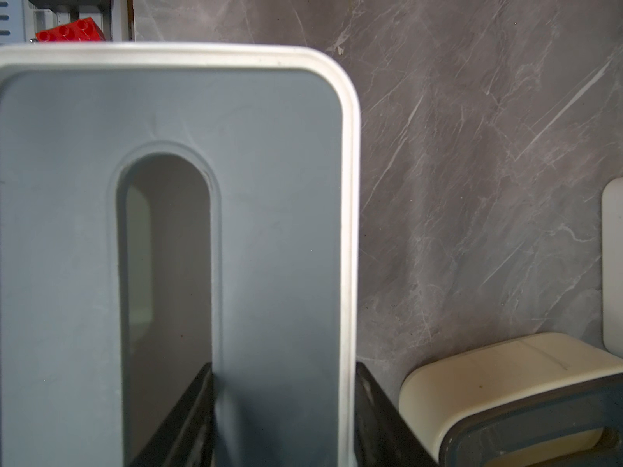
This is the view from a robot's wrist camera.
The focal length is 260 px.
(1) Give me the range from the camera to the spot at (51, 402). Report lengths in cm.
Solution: About 7.6 cm.
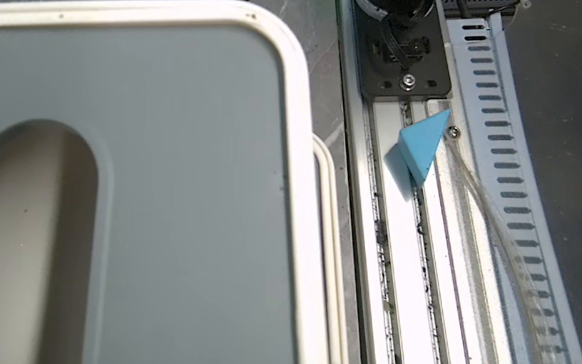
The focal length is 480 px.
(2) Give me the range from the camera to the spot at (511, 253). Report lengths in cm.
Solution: About 38.1 cm.
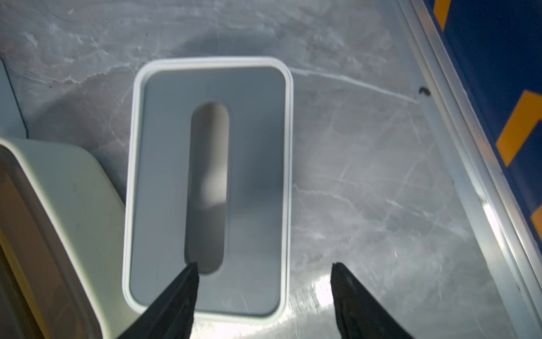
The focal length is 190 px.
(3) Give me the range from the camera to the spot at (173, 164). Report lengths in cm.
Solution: About 15.1 cm.
